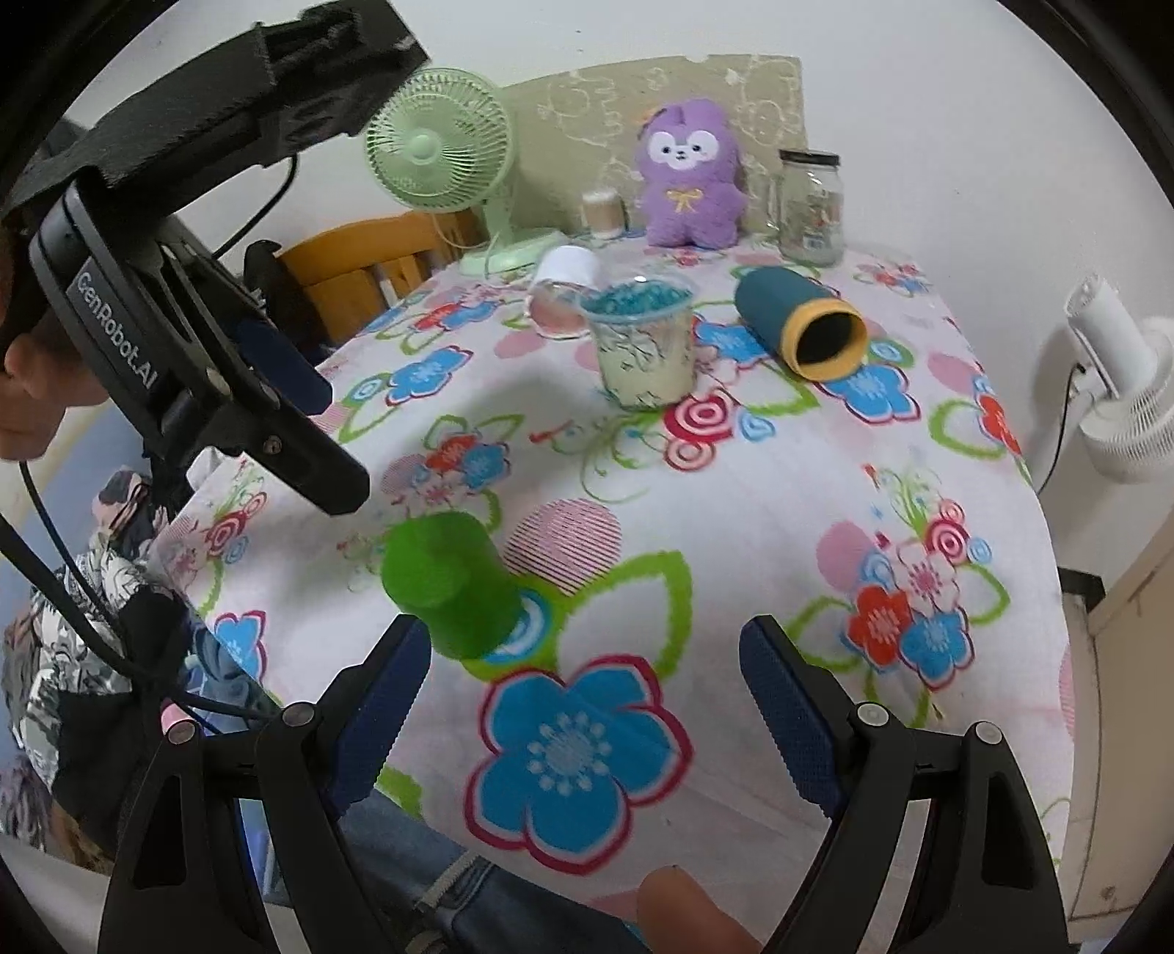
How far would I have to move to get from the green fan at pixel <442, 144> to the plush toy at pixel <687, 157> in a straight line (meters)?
roughly 0.302 meters

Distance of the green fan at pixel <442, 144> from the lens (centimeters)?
roughly 40.1 centimeters

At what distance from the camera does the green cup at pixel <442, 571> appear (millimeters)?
roughly 168 millimeters

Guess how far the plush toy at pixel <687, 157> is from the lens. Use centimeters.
roughly 43.2 centimeters

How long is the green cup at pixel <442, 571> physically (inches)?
roughly 2.6 inches

